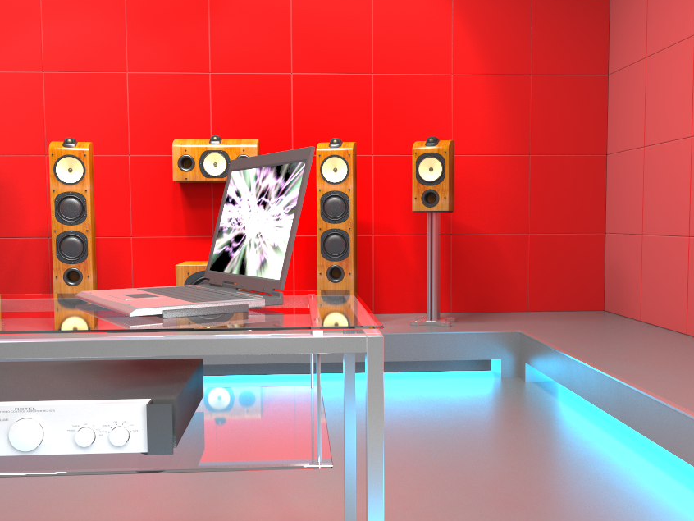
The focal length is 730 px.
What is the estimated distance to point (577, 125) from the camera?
4638 mm

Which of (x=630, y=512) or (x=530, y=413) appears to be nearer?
(x=630, y=512)

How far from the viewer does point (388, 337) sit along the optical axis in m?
3.83

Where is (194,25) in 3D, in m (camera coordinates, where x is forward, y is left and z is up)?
(4.44, 0.93, 1.43)

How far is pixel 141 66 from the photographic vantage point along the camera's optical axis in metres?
4.43

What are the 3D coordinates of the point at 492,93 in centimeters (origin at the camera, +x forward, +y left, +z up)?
(459, -91, 105)

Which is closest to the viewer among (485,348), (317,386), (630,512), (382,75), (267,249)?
(317,386)

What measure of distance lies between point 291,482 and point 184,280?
182 centimetres

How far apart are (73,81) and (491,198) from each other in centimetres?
267

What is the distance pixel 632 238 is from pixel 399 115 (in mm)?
1583

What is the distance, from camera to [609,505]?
214 centimetres

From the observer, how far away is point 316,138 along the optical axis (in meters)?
4.53

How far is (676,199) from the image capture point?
3814mm

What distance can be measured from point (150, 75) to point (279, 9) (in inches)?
34.8

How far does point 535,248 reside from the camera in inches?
183

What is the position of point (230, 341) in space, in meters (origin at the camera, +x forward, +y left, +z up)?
(1.05, 0.17, -0.12)

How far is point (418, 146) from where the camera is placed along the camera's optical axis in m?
4.06

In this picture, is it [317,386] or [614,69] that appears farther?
[614,69]

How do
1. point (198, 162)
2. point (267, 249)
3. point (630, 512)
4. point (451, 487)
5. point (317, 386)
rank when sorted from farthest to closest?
1. point (198, 162)
2. point (451, 487)
3. point (630, 512)
4. point (267, 249)
5. point (317, 386)

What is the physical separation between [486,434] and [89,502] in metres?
1.49

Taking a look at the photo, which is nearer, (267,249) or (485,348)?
(267,249)

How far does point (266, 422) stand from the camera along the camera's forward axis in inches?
51.7

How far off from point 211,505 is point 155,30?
3.20 m
